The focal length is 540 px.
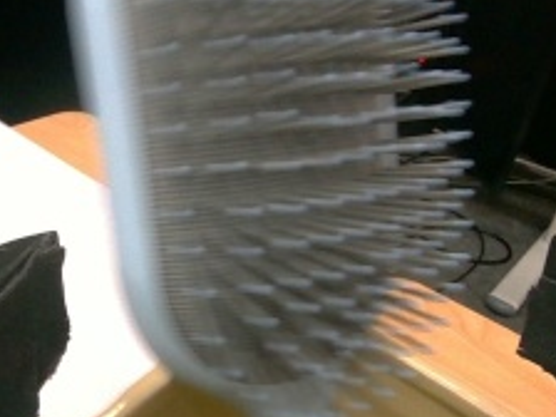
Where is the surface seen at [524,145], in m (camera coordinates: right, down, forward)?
(0.778, -0.198, 1.766)

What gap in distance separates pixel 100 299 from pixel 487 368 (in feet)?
0.729

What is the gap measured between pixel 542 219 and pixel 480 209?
186mm

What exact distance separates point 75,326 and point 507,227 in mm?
1581

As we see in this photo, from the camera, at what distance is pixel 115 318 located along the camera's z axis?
0.915ft

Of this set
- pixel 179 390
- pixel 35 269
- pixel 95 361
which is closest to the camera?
pixel 35 269

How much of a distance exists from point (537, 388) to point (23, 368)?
0.989 feet

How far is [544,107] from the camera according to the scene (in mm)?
1681

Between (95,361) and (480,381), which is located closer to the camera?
(95,361)

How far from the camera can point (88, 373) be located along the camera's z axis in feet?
0.809

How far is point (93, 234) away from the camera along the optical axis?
338 millimetres

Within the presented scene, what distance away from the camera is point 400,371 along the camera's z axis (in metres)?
0.131

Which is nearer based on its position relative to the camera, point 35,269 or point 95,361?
point 35,269

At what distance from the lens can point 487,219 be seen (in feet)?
5.478

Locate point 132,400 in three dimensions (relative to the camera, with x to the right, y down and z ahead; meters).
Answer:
(-0.031, 0.041, 0.110)

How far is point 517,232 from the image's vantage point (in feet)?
5.325

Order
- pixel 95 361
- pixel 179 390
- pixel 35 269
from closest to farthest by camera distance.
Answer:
pixel 35 269, pixel 179 390, pixel 95 361

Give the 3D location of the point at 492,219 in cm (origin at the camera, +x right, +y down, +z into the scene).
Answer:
(64.6, 3.5, 167.3)

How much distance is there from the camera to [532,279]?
136.2 centimetres

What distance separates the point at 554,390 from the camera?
30.3cm

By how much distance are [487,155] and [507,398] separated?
1.508 metres

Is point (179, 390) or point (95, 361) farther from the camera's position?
point (95, 361)

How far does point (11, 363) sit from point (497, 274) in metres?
1.503
